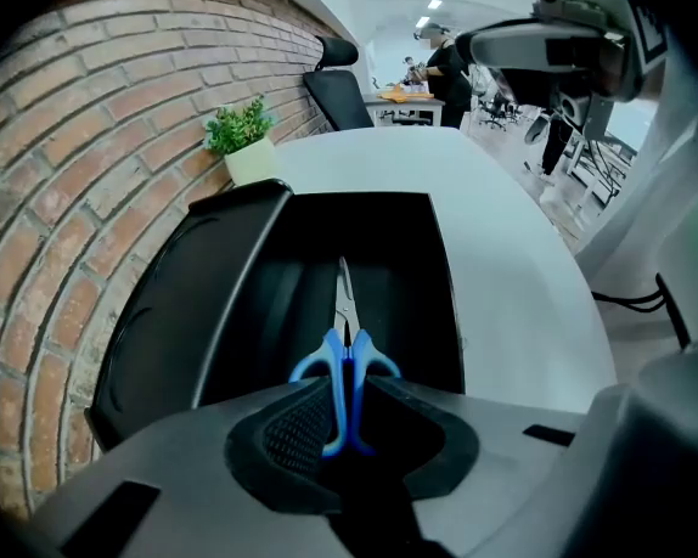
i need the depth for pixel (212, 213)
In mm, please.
165 millimetres.

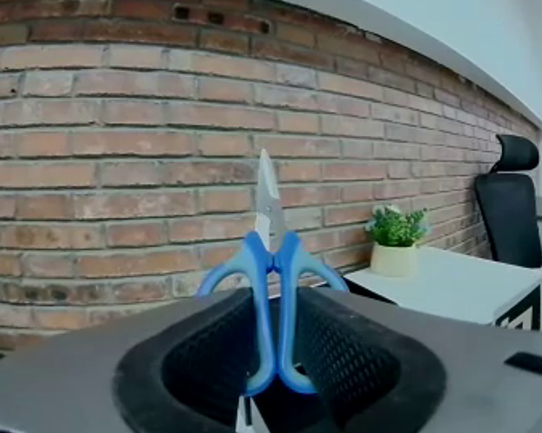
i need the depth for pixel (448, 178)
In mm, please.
875 millimetres.

